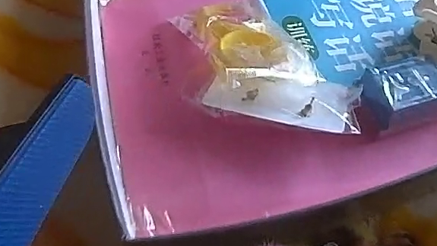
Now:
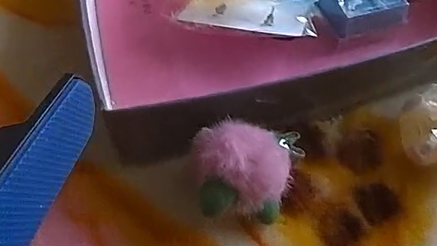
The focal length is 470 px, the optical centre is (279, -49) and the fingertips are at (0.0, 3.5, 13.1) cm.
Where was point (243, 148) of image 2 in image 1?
out of view
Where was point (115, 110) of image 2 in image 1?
[136, 234]
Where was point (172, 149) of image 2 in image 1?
out of view
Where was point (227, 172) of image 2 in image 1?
out of view
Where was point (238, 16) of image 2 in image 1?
[271, 103]
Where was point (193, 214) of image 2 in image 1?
out of view
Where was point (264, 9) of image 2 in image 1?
[302, 98]
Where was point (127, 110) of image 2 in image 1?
[151, 238]
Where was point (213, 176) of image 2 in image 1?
out of view
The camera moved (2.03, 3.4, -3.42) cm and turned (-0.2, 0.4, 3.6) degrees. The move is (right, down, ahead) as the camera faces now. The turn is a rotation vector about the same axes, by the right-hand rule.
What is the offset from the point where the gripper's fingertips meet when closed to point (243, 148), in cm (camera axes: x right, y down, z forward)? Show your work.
Match in image 1: out of view, so can't triangulate
Depth ≈ 15.7 cm
Right of the camera ≈ -1.3 cm
Down from the camera ≈ 7.0 cm
Offset = (right, down, depth) - fingertips = (-1.3, 7.0, 15.7) - (0.0, 3.5, 13.1) = (-1.3, 3.5, 2.6) cm
If I closed now, would that point be between the fingertips? no
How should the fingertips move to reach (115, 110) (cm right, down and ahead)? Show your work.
Match in image 1: (136, 234)
Lens distortion: too large to triangulate
Depth ≈ 15.4 cm
Right of the camera ≈ -5.9 cm
Down from the camera ≈ 5.7 cm
Offset = (right, down, depth) - fingertips = (-5.9, 5.7, 15.4) - (0.0, 3.5, 13.1) = (-5.9, 2.2, 2.3) cm
If I closed now, would that point be between the fingertips? no
